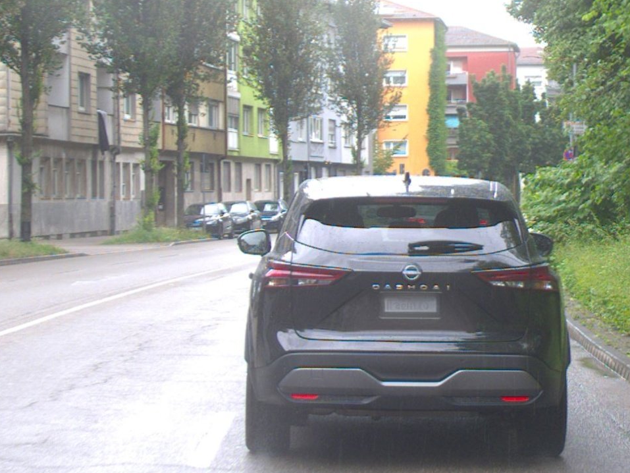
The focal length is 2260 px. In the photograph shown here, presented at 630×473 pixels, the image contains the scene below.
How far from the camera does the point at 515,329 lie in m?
11.7

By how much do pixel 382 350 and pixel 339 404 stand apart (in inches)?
14.2

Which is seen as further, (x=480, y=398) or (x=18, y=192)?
(x=18, y=192)

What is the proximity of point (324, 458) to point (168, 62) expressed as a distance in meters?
62.3

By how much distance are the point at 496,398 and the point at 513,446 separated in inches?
10.6

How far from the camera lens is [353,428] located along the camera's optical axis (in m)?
11.8

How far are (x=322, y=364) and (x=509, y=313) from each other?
1.01 meters

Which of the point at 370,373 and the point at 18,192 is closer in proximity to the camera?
the point at 370,373

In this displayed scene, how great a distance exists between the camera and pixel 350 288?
1170 centimetres

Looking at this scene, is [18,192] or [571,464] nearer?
[571,464]

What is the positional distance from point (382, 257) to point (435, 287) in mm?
314

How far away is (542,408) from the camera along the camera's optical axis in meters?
11.6

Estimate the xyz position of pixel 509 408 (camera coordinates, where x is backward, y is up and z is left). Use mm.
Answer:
(-11664, -879, -1007)

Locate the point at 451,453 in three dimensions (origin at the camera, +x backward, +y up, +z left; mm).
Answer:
(-11623, -1110, -701)

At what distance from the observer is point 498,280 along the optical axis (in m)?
11.7

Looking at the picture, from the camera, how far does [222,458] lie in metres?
13.0

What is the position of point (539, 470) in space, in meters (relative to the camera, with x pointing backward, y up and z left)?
(-12.04, -1.24, -1.19)

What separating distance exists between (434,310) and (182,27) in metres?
63.5

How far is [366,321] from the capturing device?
38.5 ft

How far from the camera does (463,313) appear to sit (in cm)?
1166

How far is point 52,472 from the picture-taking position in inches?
477
